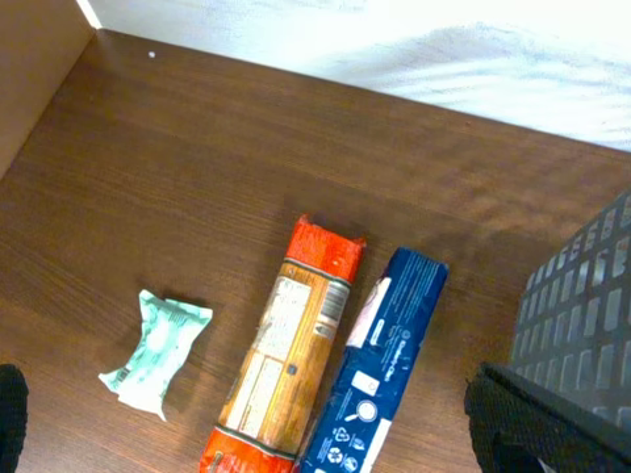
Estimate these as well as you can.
[request] Determine the left-right offset of the orange pasta pack at (258,431) from the fingertips. Tell me briefly.
[reply] Maybe 5 mm to the left.
[request] Do we move right or left to line up with the pale green packet at (176,319)? Tell me briefly.
[reply] My answer: left.
[request] The orange pasta pack at (258,431): how far above or below the gripper axis, as the wrist camera sees it? Answer in a sentence.
[reply] Shift 275 mm down to line up.
[request] What is the fingertip distance to the blue box at (343,444)? Tell me briefly.
[reply] approx 312 mm
[request] Would the gripper still be short of the orange pasta pack at (258,431) after advancing 500 mm in the direction it points?
[reply] No.
